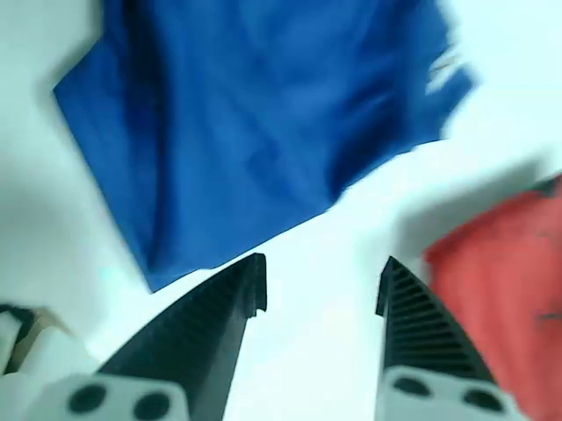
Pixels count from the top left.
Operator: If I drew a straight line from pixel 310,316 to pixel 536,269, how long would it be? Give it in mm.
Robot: roughly 144 mm
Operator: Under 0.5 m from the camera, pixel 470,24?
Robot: yep
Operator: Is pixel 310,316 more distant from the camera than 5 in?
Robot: yep
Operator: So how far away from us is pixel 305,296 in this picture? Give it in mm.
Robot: roughly 239 mm
